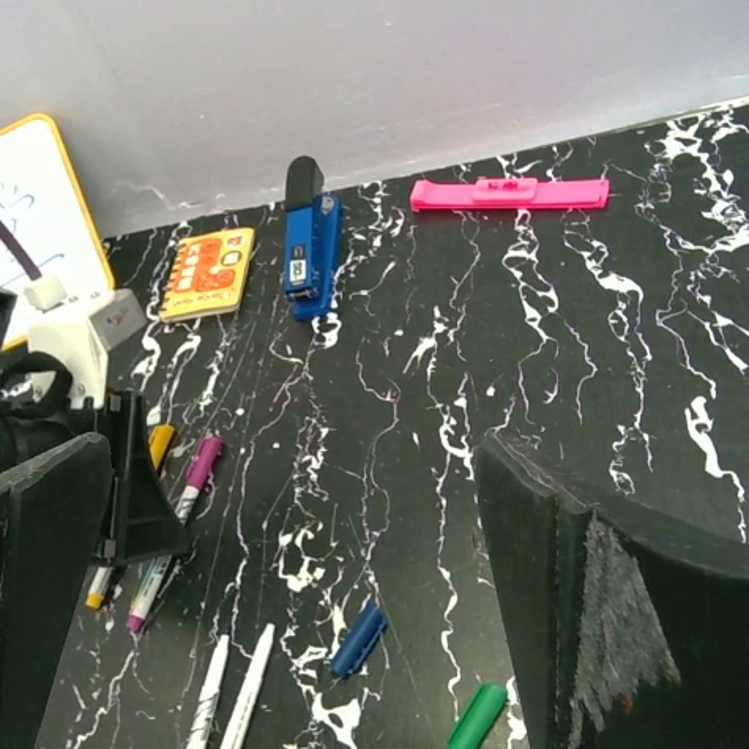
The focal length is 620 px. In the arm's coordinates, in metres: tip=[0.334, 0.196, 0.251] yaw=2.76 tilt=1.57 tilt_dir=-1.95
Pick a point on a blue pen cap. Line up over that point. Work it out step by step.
Blue pen cap: pixel (361, 639)
Spot straight below the gripper: (467, 678)
Gap right in the image ≈ -0.052 m
Gap up in the image ≈ 0.023 m
Image right, in the arm's axes = (cos(yaw), sin(yaw)) = (cos(2.76), sin(2.76)) = (-0.928, 0.372)
Image up, in the arm's axes = (-sin(yaw), cos(yaw)) = (-0.372, -0.928)
Move = gap right × image right + gap up × image up = -0.052 × (-0.928, 0.372) + 0.023 × (-0.372, -0.928) = (0.040, -0.041) m
New position = tip + move = (0.334, 0.196) + (0.040, -0.041) = (0.374, 0.155) m
Length of the move = √(0.040² + (-0.041)²) = 0.057 m
Lined up before moving (within 0.02 m)? 0.057 ≥ 0.02, so no
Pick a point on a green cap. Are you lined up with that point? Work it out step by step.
Green cap: pixel (488, 702)
Spot straight below the gripper: (467, 678)
Gap right in the image ≈ 0.010 m
Gap up in the image ≈ -0.014 m
Image right, in the arm's axes = (cos(yaw), sin(yaw)) = (cos(2.76), sin(2.76)) = (-0.928, 0.372)
Image up, in the arm's axes = (-sin(yaw), cos(yaw)) = (-0.372, -0.928)
Move = gap right × image right + gap up × image up = 0.010 × (-0.928, 0.372) + (-0.014) × (-0.372, -0.928) = (-0.004, 0.017) m
New position = tip + move = (0.334, 0.196) + (-0.004, 0.017) = (0.330, 0.213) m
Length of the move = √((-0.004)² + 0.017²) = 0.017 m
Lined up (within 0.02 m)? 0.017 < 0.02, so yes
